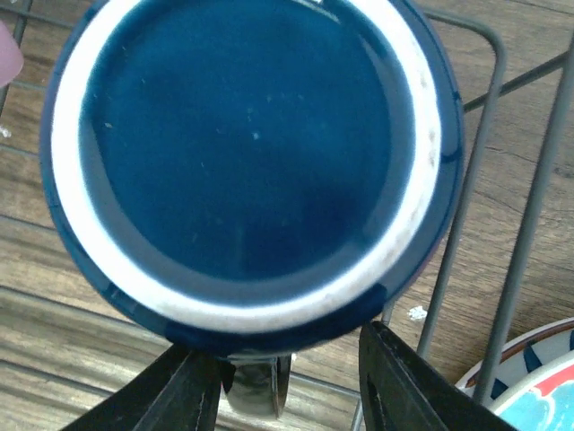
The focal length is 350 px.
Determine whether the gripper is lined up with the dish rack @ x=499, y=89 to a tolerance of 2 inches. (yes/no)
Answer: No
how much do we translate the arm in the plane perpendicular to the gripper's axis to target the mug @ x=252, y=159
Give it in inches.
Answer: 0.3 inches to the left, 2.1 inches up
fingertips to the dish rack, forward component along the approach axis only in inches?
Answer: 4.2 inches
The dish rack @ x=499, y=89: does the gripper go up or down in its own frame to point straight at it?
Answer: Up
